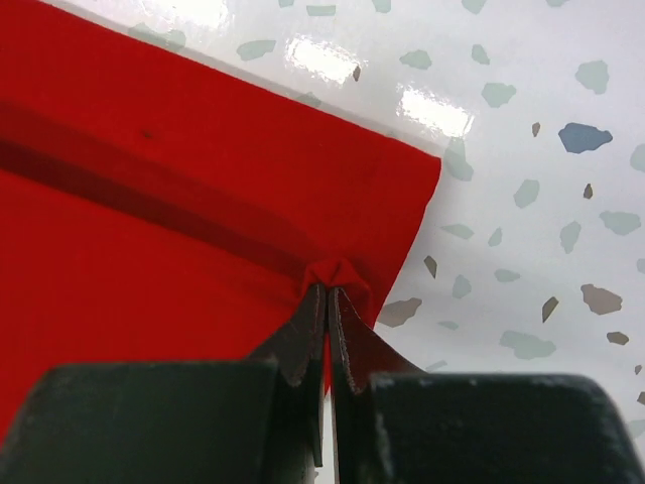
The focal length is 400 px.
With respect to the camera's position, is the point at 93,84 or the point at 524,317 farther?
the point at 524,317

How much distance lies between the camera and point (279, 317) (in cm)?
18.1

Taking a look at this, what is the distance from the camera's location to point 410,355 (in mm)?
191

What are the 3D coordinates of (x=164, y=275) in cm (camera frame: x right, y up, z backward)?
(-7.6, -1.3, -18.2)

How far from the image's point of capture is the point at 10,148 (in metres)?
0.166

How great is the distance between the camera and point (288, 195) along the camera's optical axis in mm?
164

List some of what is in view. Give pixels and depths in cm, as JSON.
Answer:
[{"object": "red t-shirt", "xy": [151, 202], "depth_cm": 17.0}]

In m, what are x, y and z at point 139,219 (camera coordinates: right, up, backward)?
(-0.084, 0.013, -0.173)

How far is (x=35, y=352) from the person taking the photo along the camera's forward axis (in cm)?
20.1

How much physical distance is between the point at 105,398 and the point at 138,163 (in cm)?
15.3

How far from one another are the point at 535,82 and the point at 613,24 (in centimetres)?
3.0

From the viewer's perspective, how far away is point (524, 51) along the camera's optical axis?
5.67 inches

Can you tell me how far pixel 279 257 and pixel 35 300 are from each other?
0.124 m

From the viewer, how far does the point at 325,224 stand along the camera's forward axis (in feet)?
0.545

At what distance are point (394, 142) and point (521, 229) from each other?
2.58 inches

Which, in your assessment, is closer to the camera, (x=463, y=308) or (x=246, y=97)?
(x=246, y=97)

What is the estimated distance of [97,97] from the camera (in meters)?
0.157

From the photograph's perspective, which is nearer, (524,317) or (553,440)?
(553,440)
